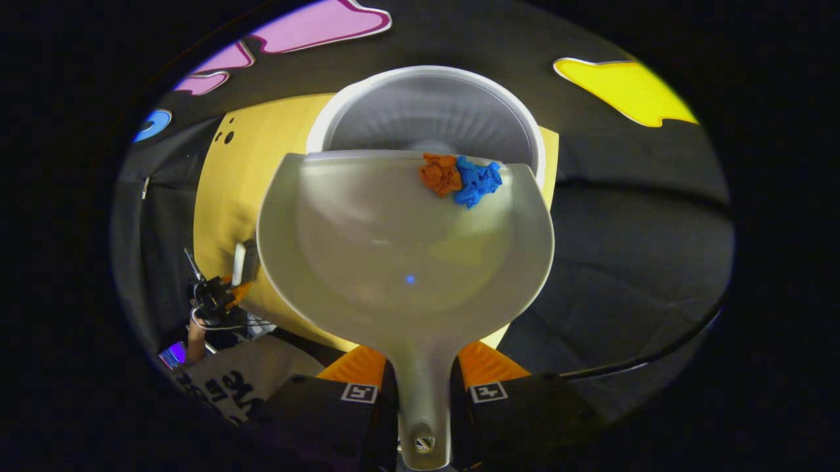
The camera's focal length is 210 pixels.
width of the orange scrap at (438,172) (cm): 3.1
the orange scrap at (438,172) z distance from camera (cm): 16.2
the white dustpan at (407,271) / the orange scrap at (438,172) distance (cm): 9.4
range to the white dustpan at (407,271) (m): 0.166
